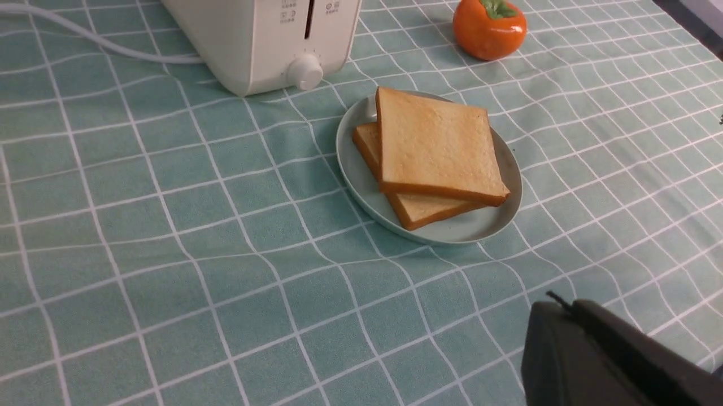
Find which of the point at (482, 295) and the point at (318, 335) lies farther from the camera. The point at (482, 295).
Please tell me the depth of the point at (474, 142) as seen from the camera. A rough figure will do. 49 cm.
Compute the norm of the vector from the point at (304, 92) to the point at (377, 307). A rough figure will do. 23 cm.
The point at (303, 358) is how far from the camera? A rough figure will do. 36 cm.
